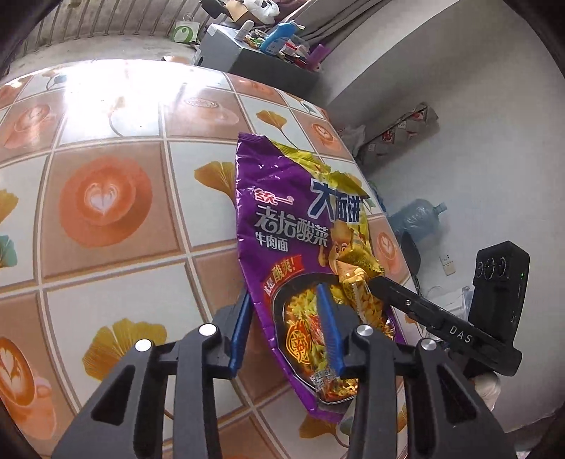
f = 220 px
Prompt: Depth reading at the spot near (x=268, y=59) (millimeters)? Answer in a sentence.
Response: That's 686 mm.

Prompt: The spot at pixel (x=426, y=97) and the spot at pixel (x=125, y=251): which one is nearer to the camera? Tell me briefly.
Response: The spot at pixel (x=125, y=251), I think.

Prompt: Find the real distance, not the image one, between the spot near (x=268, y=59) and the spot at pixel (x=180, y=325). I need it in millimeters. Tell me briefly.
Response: Estimated: 983 mm.

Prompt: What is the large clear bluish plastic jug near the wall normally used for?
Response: It is normally used for holding drinking water.

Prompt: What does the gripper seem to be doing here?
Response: It seems to be reaching for or handling a purple food wrapper on the table.

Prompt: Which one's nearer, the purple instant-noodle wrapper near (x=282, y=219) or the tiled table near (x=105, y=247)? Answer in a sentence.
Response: The tiled table is closest.

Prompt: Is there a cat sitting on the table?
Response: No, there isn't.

